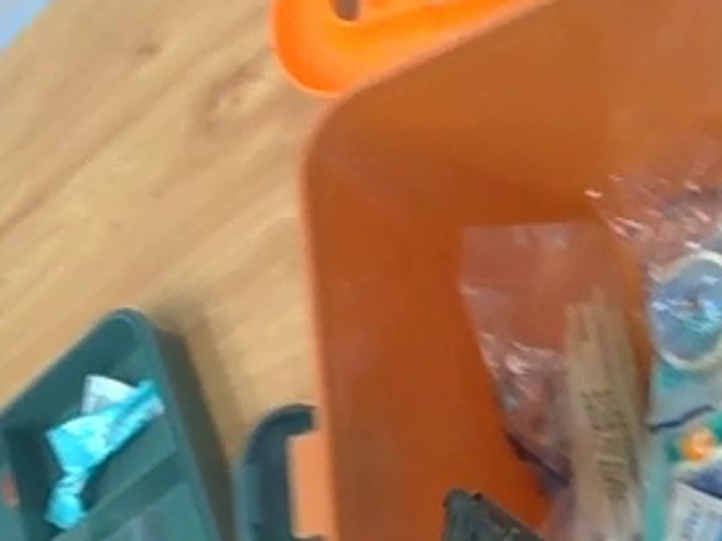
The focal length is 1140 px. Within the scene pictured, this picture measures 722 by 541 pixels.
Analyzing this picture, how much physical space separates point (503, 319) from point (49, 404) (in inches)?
10.15

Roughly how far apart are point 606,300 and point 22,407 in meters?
0.291

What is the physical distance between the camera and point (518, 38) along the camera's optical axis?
30.4cm

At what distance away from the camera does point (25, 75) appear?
0.647 meters

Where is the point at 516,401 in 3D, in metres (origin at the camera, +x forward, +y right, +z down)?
(0.366, 0.048, 0.042)

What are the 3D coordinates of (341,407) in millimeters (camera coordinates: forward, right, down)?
(298, -6, 36)

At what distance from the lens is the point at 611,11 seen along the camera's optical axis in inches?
11.69

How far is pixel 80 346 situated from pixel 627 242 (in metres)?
0.254

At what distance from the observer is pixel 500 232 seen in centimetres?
37.7

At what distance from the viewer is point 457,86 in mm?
320

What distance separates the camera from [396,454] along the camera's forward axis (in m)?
0.311

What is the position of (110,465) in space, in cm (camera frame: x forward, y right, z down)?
(51.1, -11.6, 9.0)

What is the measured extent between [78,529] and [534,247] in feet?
0.805

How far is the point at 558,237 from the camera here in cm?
38.6

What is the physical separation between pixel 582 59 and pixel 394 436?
112mm

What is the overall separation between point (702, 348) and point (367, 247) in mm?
102

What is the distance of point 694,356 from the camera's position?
344 millimetres

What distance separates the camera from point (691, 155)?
0.361 metres
